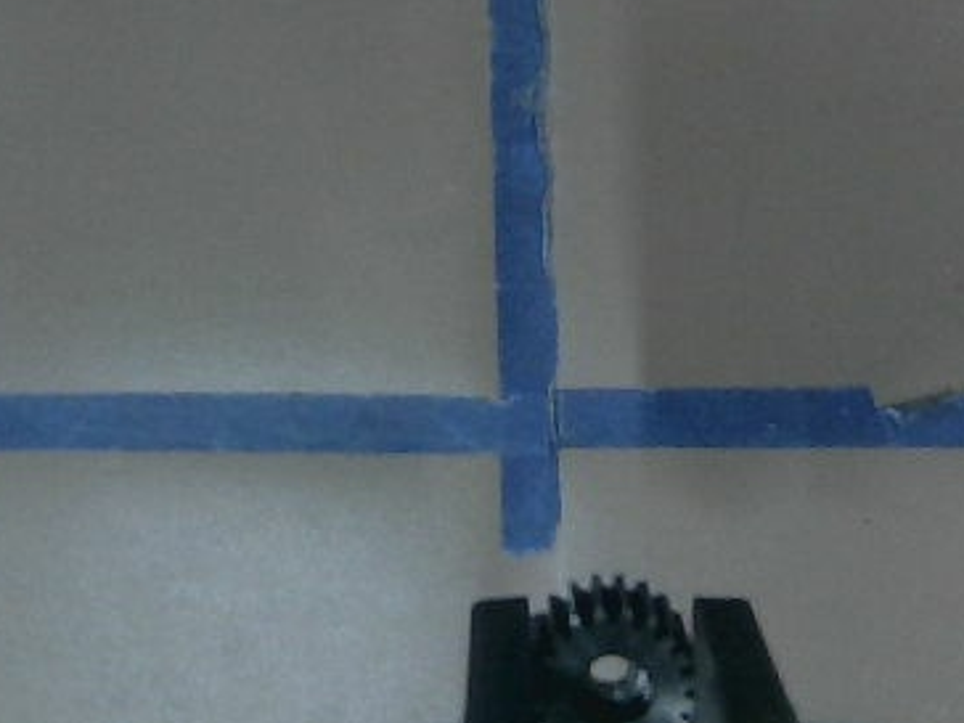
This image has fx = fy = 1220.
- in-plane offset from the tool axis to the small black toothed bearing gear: 0 millimetres right, 3 millimetres up.
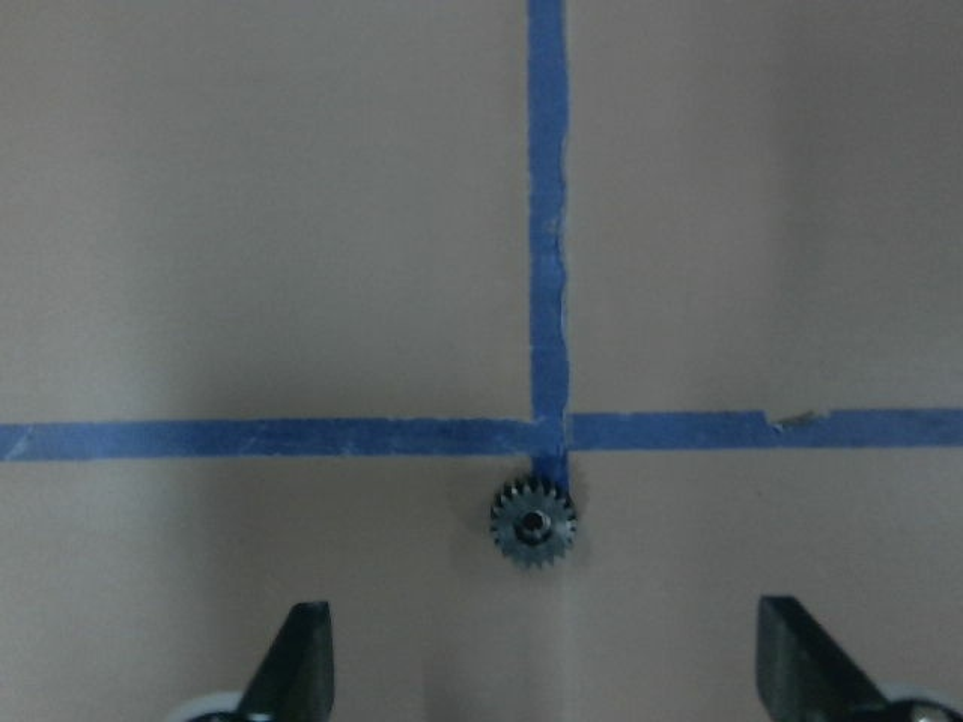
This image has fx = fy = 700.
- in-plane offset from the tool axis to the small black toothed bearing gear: 0 millimetres left, 18 millimetres up.
